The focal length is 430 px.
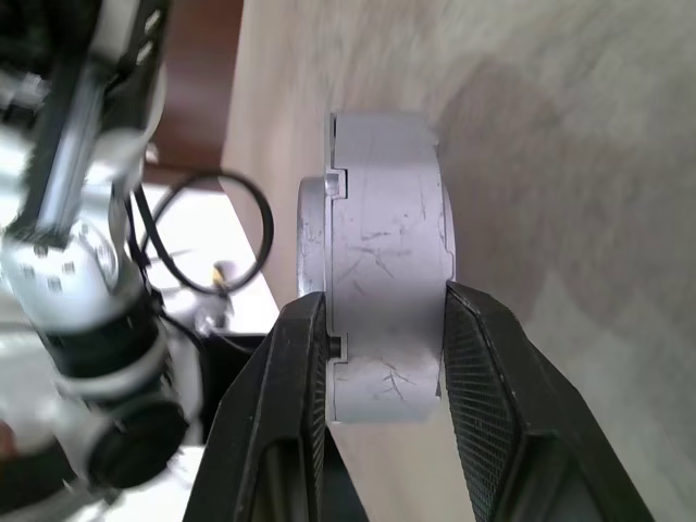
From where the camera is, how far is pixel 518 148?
4.83 inches

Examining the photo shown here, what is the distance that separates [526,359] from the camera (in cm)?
6.7

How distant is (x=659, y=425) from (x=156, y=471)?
26.0 centimetres

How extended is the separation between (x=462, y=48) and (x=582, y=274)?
0.088 metres

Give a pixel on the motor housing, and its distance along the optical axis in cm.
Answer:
(387,261), 9.1 cm

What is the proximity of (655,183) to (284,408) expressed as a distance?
0.297 ft

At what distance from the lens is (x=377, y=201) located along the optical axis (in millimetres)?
96

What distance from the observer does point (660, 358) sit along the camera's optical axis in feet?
0.296

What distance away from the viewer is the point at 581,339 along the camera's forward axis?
0.106 meters

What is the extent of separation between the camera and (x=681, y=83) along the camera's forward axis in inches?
3.46

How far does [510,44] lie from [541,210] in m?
0.052

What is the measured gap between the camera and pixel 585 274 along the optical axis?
104 millimetres

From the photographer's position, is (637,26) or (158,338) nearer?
(637,26)

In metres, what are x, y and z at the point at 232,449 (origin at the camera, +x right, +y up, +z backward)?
(-0.015, -0.026, -0.059)

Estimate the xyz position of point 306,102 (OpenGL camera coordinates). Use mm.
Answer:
(-25, 108, -289)

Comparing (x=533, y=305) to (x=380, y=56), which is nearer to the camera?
(x=533, y=305)

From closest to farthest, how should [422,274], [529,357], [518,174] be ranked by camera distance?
[529,357], [422,274], [518,174]

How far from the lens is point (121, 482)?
245mm
